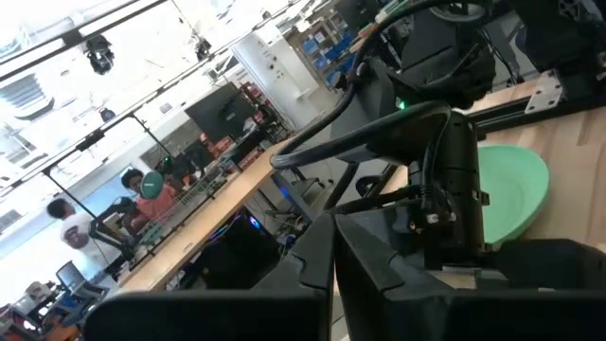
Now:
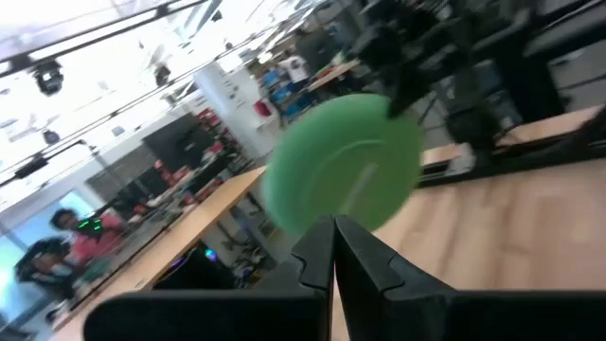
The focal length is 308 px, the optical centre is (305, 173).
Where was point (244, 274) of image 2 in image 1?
[287, 241]
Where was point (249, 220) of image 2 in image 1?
[292, 188]
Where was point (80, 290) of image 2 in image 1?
[138, 252]
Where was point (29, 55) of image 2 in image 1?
[79, 31]
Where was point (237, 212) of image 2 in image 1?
[280, 181]
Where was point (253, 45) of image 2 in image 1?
[291, 14]
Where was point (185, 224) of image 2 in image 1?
[228, 191]
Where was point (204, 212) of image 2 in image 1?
[247, 180]
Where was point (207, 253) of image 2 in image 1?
[252, 220]
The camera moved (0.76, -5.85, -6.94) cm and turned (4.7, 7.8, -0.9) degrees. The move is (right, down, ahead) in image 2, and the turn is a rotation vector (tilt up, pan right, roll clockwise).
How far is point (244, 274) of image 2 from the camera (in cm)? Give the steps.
In image 1: (287, 241)
Lens distortion: small
Corrected for the turn = (287, 241) rotated by (-4.7, -7.8, 0.9) degrees = (242, 269)
Shift in y = 269 - 274 = -5 px, too small to triangulate
Estimated depth ~ 269.6 cm
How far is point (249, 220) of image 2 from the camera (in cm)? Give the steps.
In image 1: (292, 188)
Lens distortion: small
Corrected for the turn = (292, 188) rotated by (-4.7, -7.8, 0.9) degrees = (249, 213)
Shift in y = 213 - 220 = -7 px, too small to triangulate
Estimated depth ~ 249.0 cm
